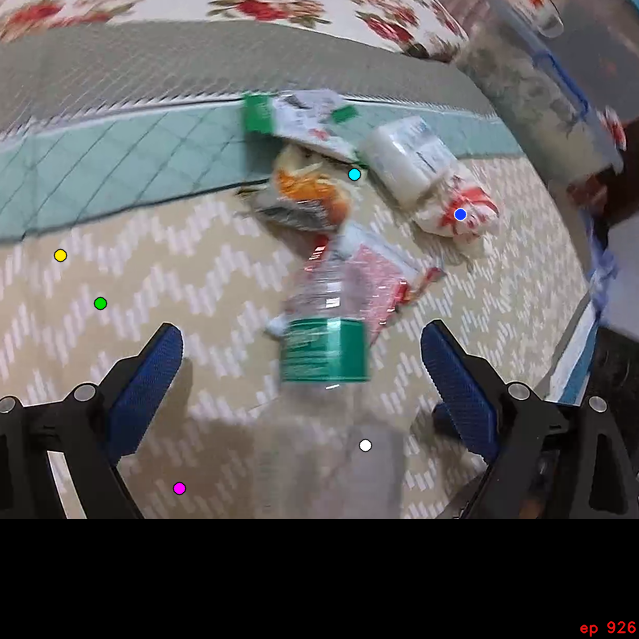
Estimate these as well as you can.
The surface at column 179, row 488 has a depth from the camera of 11.6cm.
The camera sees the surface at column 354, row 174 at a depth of 24.3cm.
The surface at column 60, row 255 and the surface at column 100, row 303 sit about 3.7cm from each other.
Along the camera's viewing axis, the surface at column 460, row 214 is 21.1cm out.
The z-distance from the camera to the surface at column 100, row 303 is 13.2cm.
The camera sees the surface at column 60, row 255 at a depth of 12.8cm.
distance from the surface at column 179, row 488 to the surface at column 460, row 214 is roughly 24.3cm
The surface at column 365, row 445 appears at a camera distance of 16.8cm.
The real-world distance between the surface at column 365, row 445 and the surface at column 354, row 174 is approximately 19.5cm.
